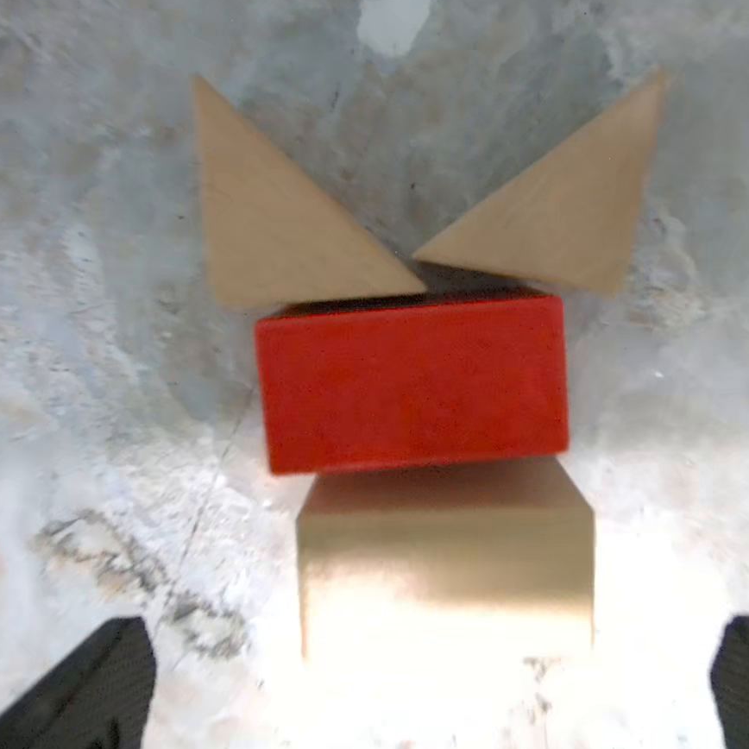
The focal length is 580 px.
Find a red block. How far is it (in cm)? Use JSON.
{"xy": [412, 378], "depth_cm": 11.2}
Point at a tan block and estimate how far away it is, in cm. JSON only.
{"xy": [443, 559], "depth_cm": 11.7}
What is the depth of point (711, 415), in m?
0.14
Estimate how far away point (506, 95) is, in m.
0.13
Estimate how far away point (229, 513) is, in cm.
14.2
